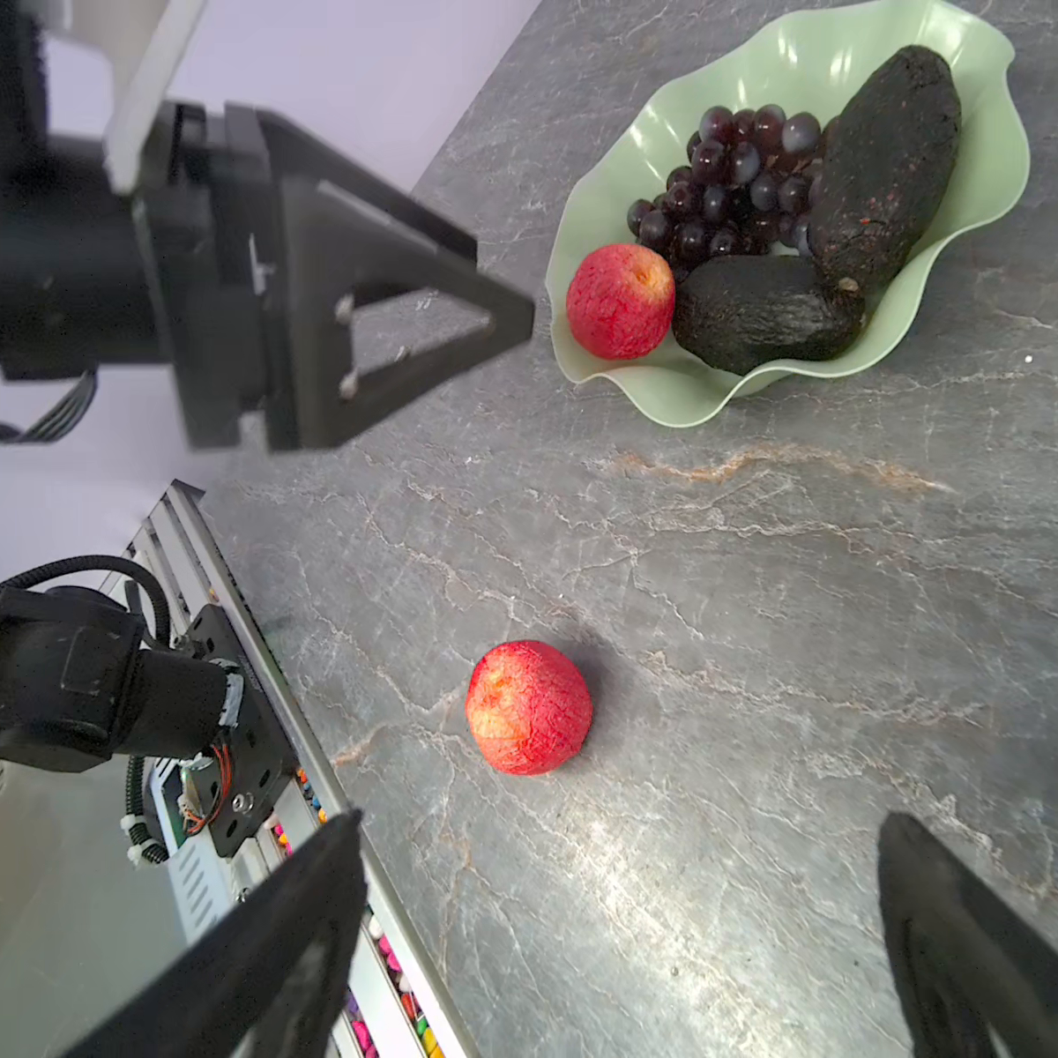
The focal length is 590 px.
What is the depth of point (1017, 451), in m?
0.24
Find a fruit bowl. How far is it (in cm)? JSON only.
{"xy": [812, 56], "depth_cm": 31.0}
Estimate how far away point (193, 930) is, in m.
0.37
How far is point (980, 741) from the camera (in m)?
0.21
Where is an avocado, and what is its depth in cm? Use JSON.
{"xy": [894, 141], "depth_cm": 22.2}
